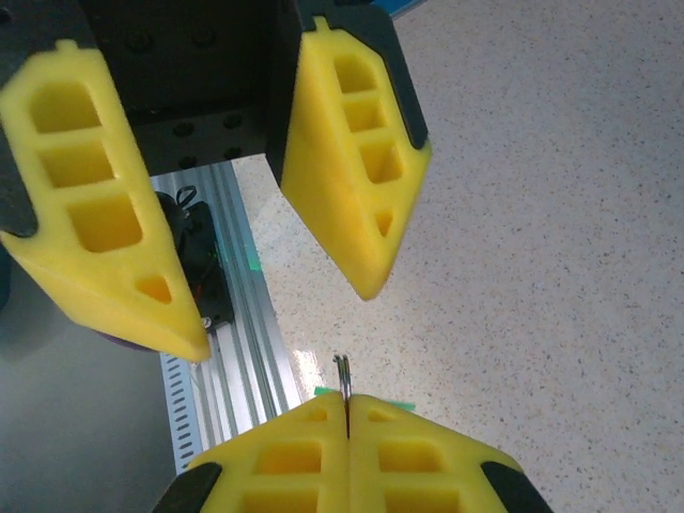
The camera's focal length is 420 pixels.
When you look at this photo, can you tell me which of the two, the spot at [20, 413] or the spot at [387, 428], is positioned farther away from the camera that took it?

The spot at [20, 413]

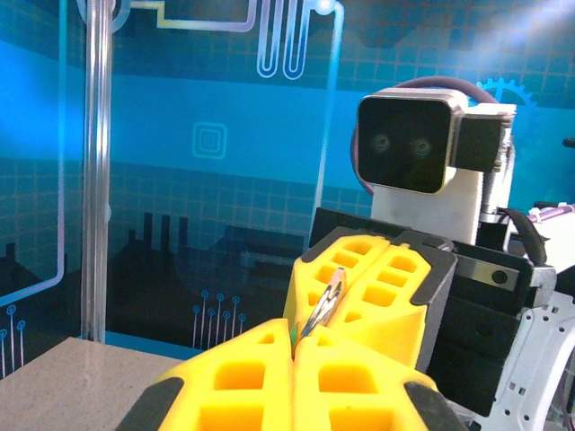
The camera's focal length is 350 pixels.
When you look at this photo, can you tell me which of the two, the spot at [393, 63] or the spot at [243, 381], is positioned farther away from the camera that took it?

The spot at [393, 63]

